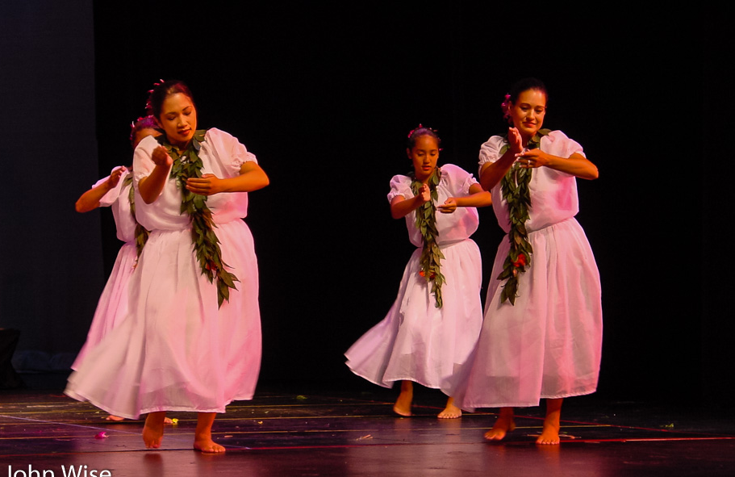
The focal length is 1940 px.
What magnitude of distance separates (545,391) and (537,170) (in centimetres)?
85

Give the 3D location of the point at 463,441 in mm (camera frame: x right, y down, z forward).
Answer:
(358, 758, 7234)

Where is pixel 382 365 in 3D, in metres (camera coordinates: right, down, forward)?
(0.08, 0.66, 10.05)

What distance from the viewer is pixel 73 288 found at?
16.7 m

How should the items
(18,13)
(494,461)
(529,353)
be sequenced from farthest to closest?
(18,13), (529,353), (494,461)

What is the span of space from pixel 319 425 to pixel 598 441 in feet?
5.78

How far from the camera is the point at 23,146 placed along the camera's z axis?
54.6ft

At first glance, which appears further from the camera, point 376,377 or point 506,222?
point 376,377

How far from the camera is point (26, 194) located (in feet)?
54.7

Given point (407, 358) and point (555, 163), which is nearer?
point (555, 163)

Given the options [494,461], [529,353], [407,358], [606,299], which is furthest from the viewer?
[606,299]

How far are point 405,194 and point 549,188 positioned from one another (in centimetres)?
272

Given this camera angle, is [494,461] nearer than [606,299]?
Yes

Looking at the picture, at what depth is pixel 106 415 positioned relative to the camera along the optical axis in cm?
965

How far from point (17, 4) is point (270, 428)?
9.16 metres

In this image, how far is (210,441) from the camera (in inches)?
263

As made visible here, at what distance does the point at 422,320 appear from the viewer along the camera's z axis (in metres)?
9.85

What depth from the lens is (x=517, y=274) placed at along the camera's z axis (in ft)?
24.1

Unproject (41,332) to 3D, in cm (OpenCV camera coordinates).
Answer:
(-282, 82, 1678)

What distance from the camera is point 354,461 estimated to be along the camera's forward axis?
6.10 meters

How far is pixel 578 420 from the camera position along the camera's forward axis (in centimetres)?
872

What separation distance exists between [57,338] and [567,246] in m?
10.2

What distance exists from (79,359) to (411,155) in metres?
2.06
